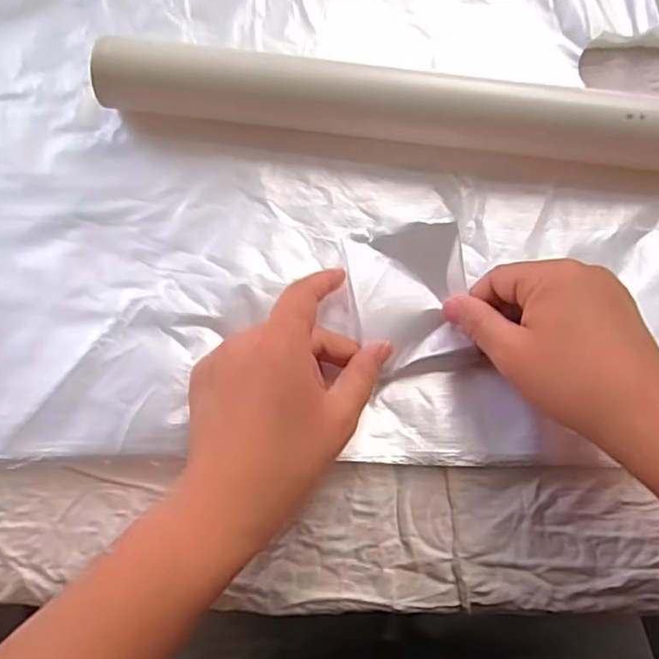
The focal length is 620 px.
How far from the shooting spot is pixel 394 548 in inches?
12.55

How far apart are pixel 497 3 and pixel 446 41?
0.042 metres

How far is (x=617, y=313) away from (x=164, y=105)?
0.872 ft

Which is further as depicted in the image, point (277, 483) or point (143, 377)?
point (143, 377)

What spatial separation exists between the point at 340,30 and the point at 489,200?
0.464 feet

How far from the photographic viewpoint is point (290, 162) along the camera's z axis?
0.359 metres

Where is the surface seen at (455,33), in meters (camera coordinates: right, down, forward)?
(0.078, -0.184, 0.378)

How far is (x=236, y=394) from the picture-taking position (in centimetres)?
27.1

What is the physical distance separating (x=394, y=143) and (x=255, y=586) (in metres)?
0.253

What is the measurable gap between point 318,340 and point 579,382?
124 mm

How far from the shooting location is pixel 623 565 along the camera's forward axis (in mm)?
314

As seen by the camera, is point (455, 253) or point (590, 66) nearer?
point (455, 253)

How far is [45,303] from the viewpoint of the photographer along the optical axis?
340 millimetres

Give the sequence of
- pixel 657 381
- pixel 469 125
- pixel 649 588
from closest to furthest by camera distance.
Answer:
pixel 657 381, pixel 649 588, pixel 469 125

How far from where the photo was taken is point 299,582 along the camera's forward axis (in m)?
0.319

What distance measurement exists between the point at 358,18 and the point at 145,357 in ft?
0.795

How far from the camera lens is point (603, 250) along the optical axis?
339mm

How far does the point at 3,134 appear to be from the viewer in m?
0.364

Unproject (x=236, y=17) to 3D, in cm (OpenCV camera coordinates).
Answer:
(-5.6, -19.0, 37.5)

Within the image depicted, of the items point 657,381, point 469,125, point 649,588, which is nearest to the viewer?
point 657,381

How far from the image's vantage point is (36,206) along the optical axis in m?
0.353

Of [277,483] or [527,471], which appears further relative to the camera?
[527,471]

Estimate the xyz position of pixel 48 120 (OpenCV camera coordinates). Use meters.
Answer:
(-0.164, -0.122, 0.367)
